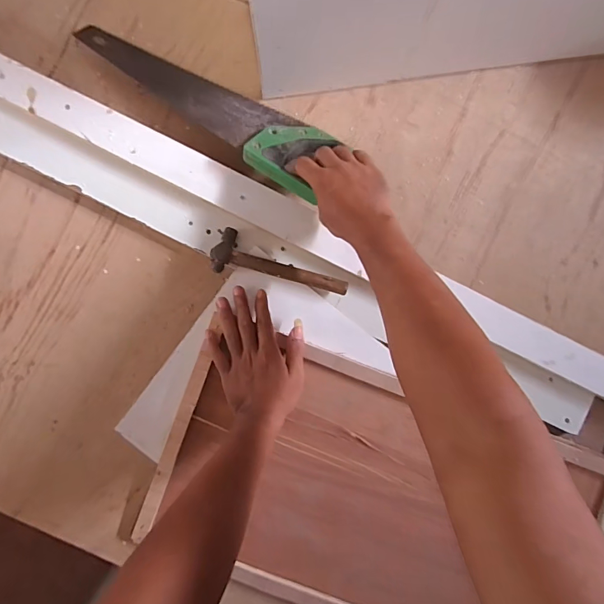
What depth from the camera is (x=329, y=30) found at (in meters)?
0.477

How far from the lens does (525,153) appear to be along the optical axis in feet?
1.999

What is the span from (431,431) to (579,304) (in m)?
0.416

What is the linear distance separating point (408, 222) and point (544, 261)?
214 mm

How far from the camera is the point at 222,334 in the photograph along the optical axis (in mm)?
547

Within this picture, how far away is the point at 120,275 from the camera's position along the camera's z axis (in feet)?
1.879

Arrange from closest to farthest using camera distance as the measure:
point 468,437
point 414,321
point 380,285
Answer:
point 468,437 < point 414,321 < point 380,285

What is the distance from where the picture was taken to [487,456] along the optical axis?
29.3cm

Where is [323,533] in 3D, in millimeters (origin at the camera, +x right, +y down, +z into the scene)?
(30, 330, 575)

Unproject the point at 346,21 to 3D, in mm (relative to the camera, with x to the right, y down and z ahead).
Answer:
(51, -324, 467)

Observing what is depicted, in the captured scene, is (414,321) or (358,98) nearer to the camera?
(414,321)

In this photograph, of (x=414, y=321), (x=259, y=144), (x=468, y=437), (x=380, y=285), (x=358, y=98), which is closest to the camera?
(x=468, y=437)

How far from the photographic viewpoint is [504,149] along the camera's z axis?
60.7cm

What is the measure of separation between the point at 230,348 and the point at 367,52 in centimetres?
42.9

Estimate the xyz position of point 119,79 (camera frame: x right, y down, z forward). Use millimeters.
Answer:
(-260, -317, 577)

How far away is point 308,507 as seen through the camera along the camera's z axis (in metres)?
0.571

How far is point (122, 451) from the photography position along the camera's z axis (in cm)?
56.4

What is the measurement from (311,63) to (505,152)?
314mm

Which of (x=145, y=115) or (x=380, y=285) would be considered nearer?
(x=380, y=285)

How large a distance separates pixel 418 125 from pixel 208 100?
30.7 cm

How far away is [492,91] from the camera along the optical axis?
604mm

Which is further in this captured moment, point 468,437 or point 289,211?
point 289,211

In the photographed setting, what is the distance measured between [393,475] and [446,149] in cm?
48.0
